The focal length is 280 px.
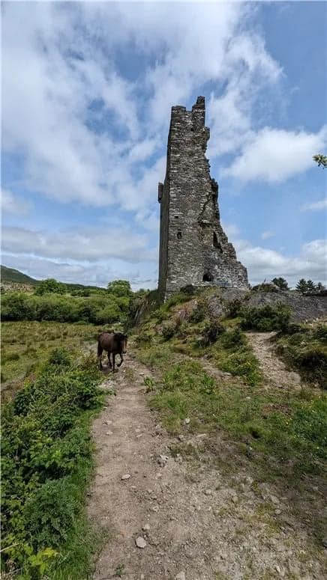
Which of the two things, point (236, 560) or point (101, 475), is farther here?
point (101, 475)

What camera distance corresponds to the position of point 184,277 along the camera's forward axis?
2130 cm

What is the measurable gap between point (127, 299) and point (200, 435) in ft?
226

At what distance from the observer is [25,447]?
5.55 meters

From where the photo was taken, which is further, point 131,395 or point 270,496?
point 131,395

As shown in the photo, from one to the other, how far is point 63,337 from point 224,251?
21299 mm

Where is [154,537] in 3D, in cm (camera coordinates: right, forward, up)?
(-12, 350, -310)

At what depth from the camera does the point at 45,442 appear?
535 cm

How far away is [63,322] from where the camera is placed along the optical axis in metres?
55.7

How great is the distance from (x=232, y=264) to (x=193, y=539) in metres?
19.8

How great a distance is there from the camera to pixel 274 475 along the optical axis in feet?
14.8

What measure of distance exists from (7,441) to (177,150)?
71.8ft

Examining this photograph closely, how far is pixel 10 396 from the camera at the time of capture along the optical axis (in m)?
11.4

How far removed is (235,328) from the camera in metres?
13.3

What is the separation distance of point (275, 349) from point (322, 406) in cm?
380

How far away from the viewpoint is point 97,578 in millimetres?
3041

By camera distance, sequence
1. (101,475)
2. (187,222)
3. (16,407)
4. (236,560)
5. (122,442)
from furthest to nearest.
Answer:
(187,222), (16,407), (122,442), (101,475), (236,560)

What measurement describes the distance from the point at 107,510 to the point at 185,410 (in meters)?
3.12

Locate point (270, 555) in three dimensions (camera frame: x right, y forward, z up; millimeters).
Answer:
(1203, 3162, -2997)

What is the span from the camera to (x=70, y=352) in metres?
16.4

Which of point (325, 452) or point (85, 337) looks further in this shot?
point (85, 337)

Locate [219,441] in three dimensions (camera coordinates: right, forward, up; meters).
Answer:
(1.09, 5.46, -2.96)

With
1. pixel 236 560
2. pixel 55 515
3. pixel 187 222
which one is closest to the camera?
pixel 236 560
